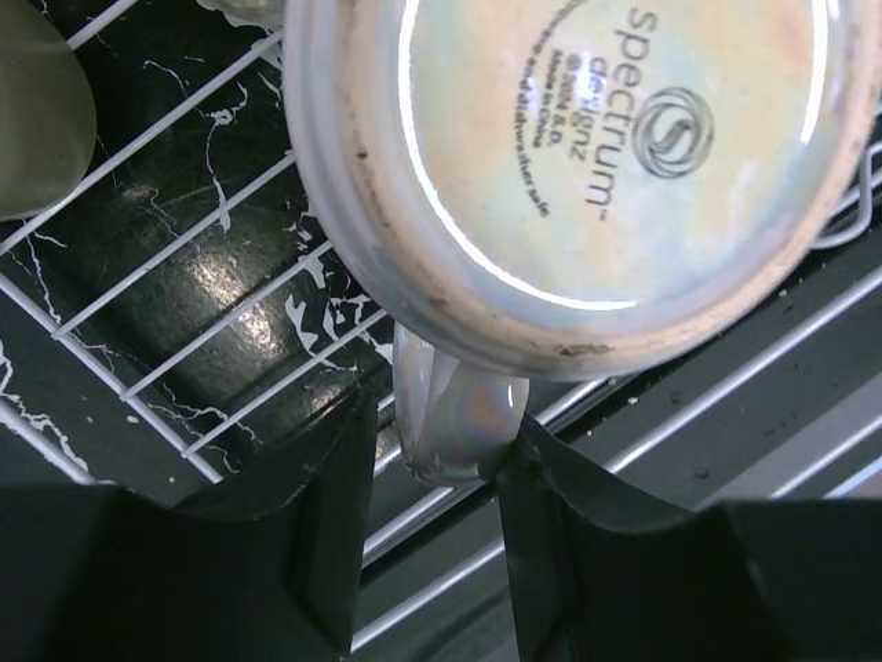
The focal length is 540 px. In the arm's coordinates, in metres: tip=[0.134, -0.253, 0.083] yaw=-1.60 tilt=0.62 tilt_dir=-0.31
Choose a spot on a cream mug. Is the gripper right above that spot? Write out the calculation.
Cream mug: pixel (565, 186)
Where the gripper would land: (436, 405)
Offset right in the picture ≈ 0.006 m
Offset up in the picture ≈ 0.059 m
Picture right, in the arm's axes = (cos(yaw), sin(yaw)) = (cos(-1.60), sin(-1.60)) = (-0.029, -1.000)
Picture up, in the arm's axes = (-sin(yaw), cos(yaw)) = (1.000, -0.029)
Move = offset right × picture right + offset up × picture up = 0.006 × (-0.029, -1.000) + 0.059 × (1.000, -0.029) = (0.059, -0.008) m
Goal = tip + move = (0.134, -0.253) + (0.059, -0.008) = (0.193, -0.261) m
Length of the move = √(0.059² + (-0.008)²) = 0.060 m
Lined up (within 0.02 m)? 0.060 ≥ 0.02, so no
